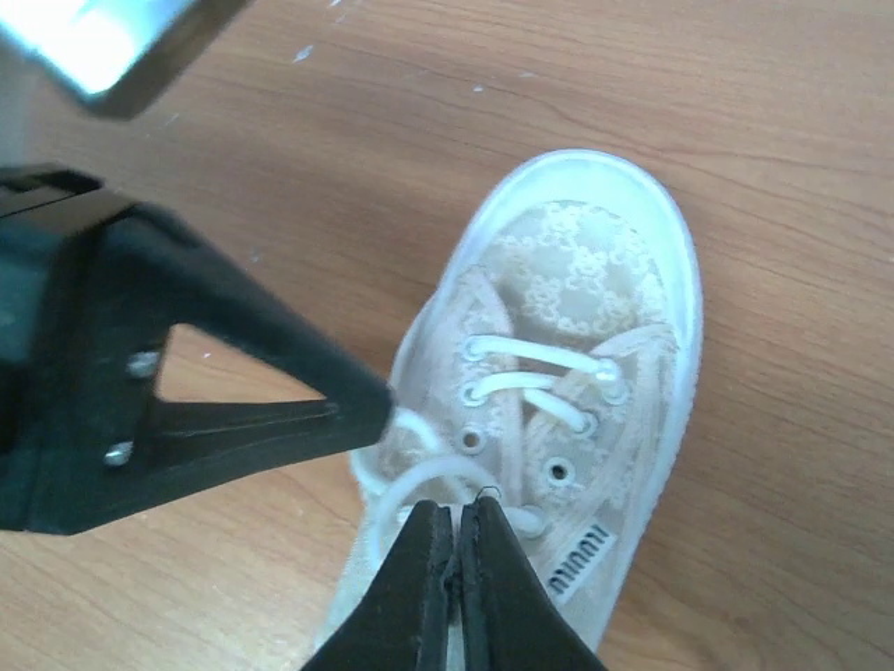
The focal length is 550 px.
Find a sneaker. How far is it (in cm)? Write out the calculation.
Pixel: (545, 373)
Opposite edges: (394, 367), (665, 479)
Apparent size = √((665 − 394)² + (479 − 367)²) = 293 px
Real size ≈ 9.2 cm
Depth = focal length × real size / apparent size = 550 × 9.2 / 293 = 17.3 cm
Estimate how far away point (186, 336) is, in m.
0.247
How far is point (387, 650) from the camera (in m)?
0.052
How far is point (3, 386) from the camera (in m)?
0.096
